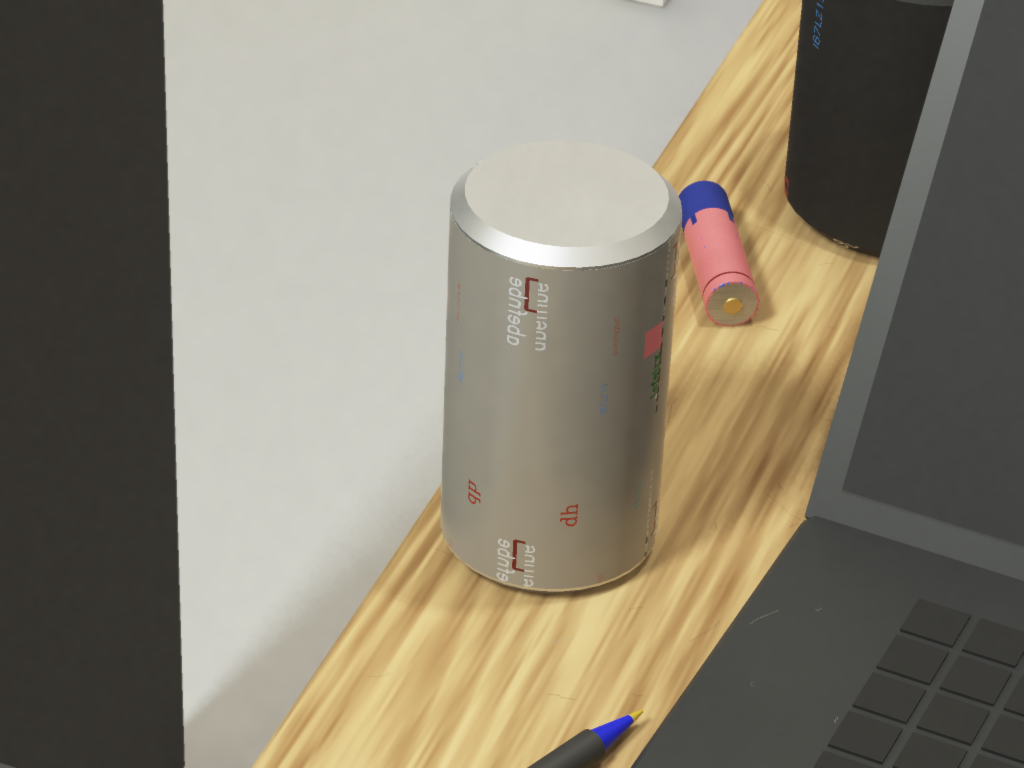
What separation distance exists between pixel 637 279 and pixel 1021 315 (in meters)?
0.130

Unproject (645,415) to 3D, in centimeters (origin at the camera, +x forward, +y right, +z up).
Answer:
(92.7, 3.9, -0.9)

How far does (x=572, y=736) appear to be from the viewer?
0.902m

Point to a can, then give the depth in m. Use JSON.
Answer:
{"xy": [557, 363], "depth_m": 0.902}

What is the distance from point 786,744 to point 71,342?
69.6 cm

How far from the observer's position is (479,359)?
2.995 feet

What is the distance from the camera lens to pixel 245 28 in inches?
98.29

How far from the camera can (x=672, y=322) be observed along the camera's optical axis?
3.034 ft

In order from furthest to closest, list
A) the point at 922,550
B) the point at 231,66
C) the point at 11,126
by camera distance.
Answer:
1. the point at 231,66
2. the point at 11,126
3. the point at 922,550

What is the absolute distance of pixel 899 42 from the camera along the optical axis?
1.061 meters

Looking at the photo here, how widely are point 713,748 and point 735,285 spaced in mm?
228

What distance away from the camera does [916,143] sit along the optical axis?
0.965m

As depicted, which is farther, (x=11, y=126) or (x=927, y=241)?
(x=11, y=126)

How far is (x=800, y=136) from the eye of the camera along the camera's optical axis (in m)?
1.111

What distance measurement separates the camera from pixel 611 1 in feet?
8.384

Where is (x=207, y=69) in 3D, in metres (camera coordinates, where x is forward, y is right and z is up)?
(2.441, -0.232, 0.239)

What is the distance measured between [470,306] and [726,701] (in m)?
0.132

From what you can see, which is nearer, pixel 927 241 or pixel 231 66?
pixel 927 241
